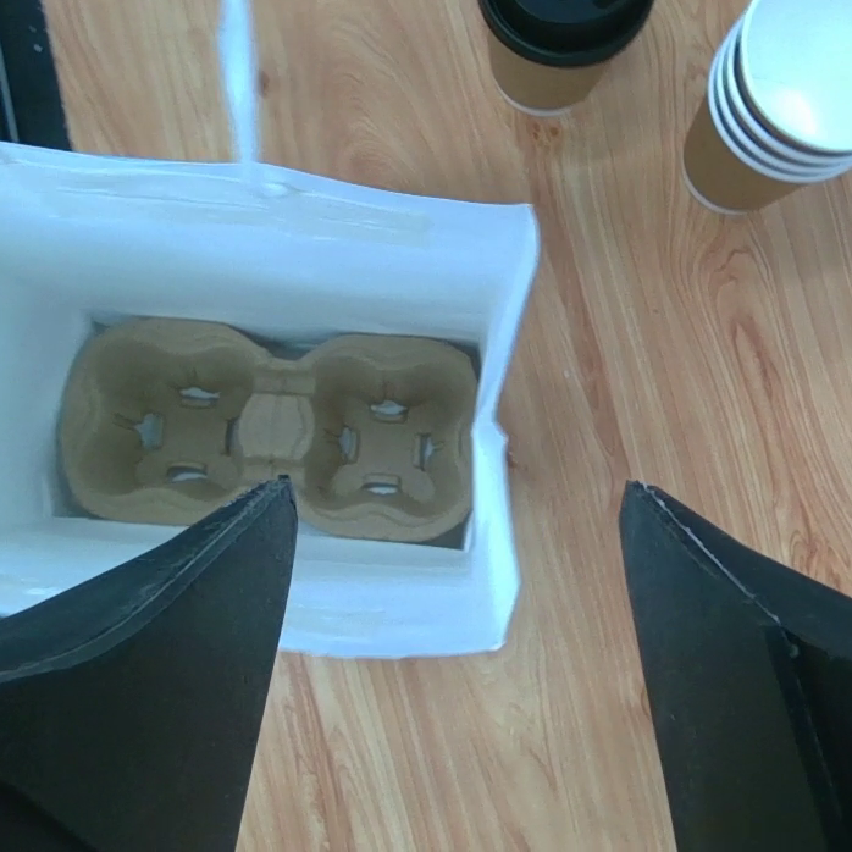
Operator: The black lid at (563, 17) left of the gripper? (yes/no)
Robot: no
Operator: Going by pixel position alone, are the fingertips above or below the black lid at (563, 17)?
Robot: below
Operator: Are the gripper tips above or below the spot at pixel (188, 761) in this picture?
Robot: above
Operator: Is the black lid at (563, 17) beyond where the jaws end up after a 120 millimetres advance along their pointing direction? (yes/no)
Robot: yes
